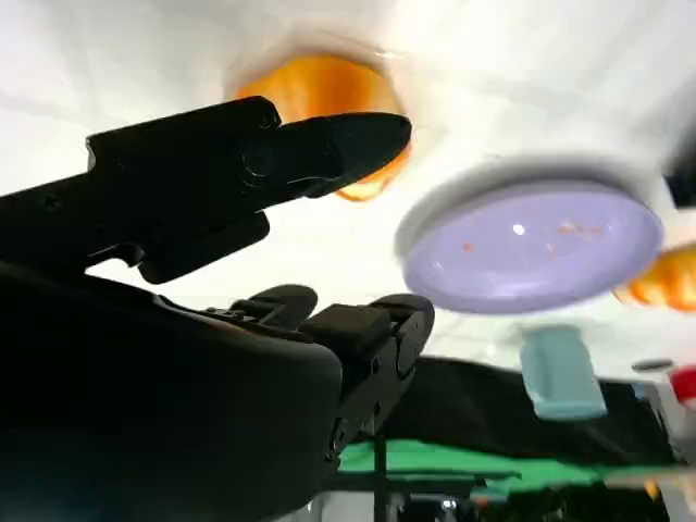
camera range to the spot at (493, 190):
31.4cm
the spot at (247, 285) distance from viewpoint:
45.6cm
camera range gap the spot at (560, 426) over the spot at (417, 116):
67.3cm
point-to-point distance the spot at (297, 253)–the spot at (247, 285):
9.1cm
